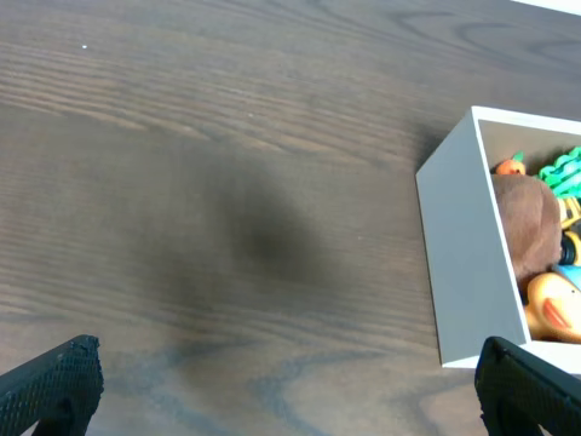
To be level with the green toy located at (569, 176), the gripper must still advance 24.3 centimeters.
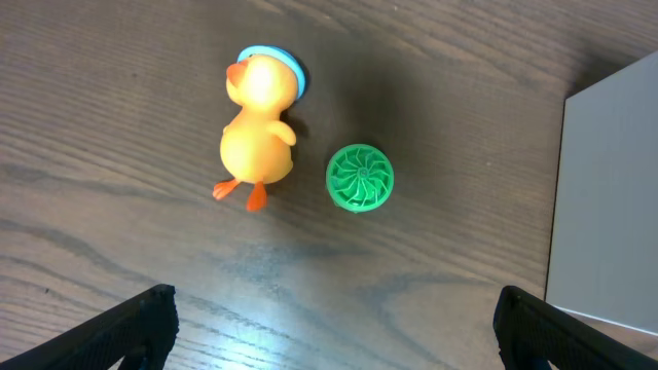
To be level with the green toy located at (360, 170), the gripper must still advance 15.8 centimeters.
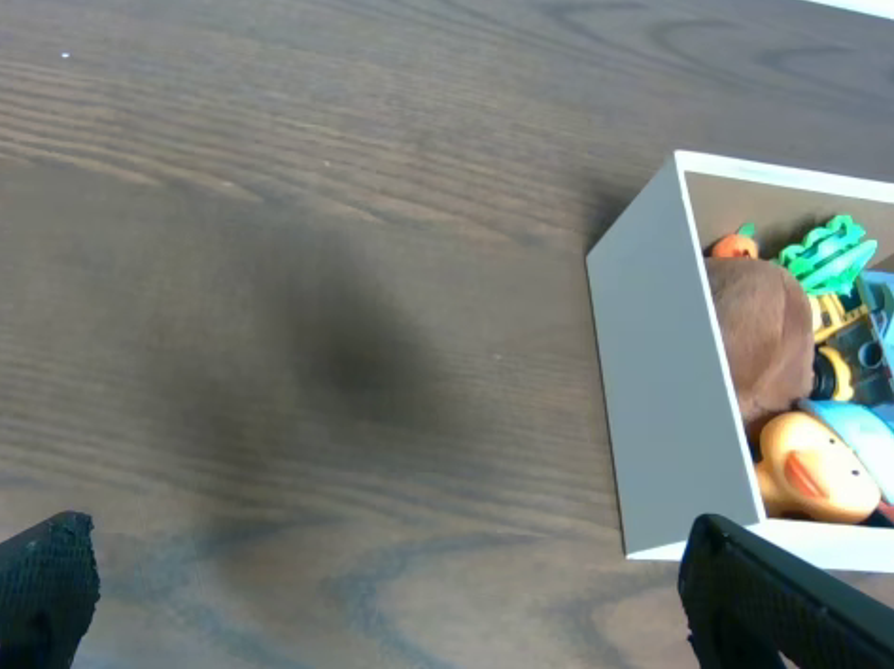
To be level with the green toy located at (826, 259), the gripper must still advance 24.2 centimeters.
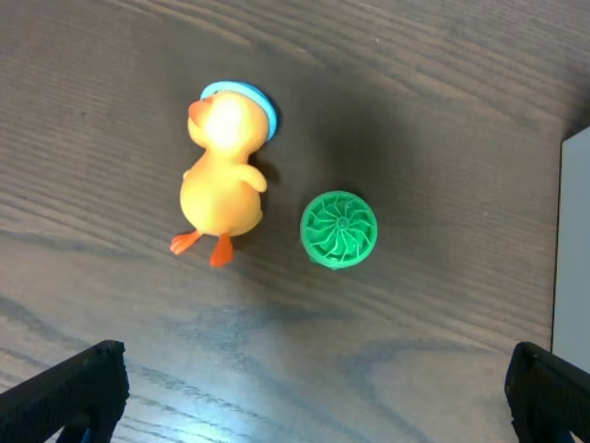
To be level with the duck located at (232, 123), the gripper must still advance 18.4 centimeters.
